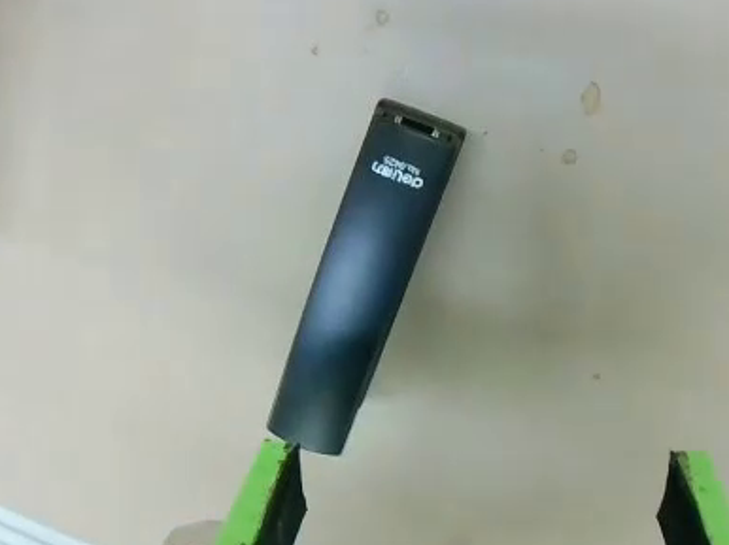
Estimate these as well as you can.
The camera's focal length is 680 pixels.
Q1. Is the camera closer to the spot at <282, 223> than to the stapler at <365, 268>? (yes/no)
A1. no

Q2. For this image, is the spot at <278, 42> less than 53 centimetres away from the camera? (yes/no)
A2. yes

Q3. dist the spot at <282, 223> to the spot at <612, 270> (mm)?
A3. 132 millimetres

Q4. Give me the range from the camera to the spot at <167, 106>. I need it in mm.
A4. 262 millimetres

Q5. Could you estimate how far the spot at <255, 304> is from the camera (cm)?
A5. 28.5 centimetres

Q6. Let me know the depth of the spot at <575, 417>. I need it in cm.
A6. 27.9 centimetres

